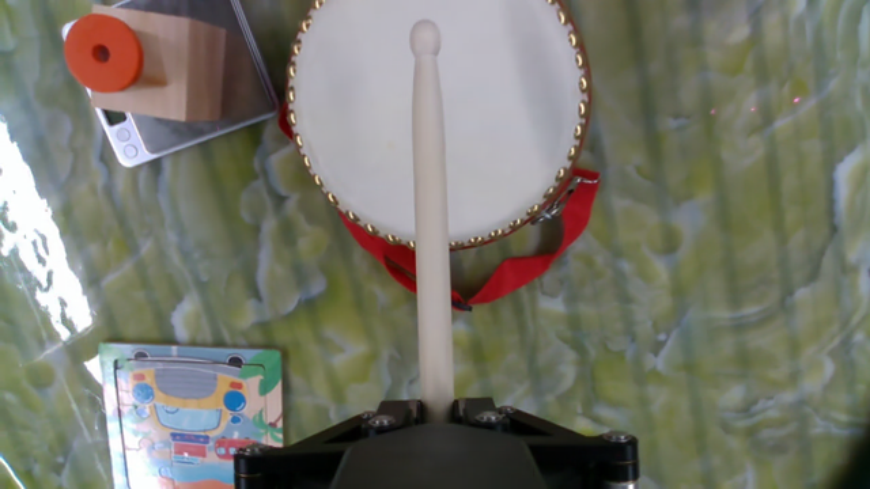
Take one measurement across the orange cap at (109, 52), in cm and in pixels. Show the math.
Actual span ≈ 4.2 cm
Edge pixels: (64, 52), (142, 52)
Apparent span = 142 − 64 = 78 px
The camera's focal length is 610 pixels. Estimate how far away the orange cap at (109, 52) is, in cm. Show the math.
Distance from the camera = focal length × actual span ÷ apparent span = 610 × 4.2 ÷ 78 = 32.8 cm
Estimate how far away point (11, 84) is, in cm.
45.2
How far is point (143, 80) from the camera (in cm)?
35.6
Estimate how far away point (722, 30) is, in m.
0.425
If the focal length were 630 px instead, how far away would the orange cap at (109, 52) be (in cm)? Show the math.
Distance from the camera = focal length × actual span ÷ apparent span = 630 × 4.2 ÷ 78 = 33.9 cm
